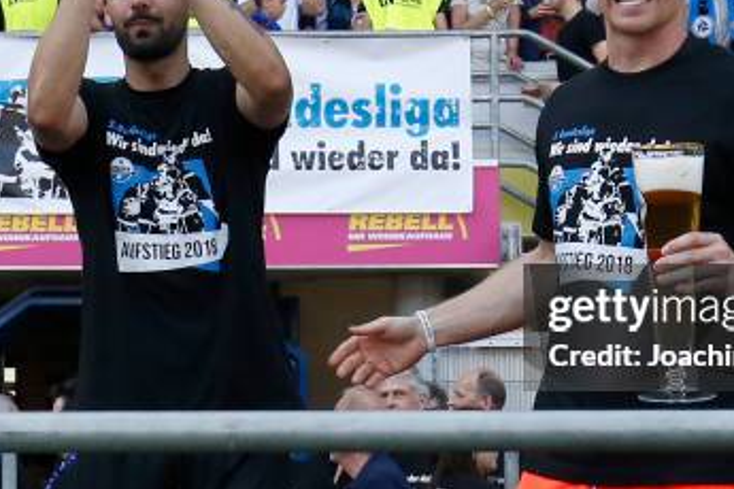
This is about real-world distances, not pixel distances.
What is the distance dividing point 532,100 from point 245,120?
11.3 metres

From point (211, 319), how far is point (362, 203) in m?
10.6

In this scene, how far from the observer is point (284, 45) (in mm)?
15985

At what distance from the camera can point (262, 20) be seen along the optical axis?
1676 cm

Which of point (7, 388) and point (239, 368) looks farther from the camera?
point (7, 388)

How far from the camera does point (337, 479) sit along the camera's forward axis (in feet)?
38.5

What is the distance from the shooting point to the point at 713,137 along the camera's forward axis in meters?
5.10

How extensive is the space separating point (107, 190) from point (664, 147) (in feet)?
4.36

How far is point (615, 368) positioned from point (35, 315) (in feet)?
47.6

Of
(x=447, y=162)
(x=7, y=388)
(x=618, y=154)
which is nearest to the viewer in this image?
(x=618, y=154)

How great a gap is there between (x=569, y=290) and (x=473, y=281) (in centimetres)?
1200

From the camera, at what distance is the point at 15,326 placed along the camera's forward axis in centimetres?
1842

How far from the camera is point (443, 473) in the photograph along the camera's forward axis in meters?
11.1

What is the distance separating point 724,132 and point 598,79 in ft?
1.07

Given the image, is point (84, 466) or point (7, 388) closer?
point (84, 466)

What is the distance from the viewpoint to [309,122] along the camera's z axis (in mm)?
15986

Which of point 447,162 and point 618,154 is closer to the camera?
point 618,154

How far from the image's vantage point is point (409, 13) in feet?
55.0

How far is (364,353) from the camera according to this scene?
17.0ft

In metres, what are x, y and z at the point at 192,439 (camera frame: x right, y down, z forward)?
(-0.26, 0.29, 3.83)

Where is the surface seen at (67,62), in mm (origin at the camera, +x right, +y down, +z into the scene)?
(-649, -393, 5589)

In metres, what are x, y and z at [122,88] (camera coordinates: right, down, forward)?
(-0.55, -0.35, 5.81)

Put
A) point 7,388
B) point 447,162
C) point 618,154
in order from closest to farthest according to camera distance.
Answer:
point 618,154 < point 447,162 < point 7,388
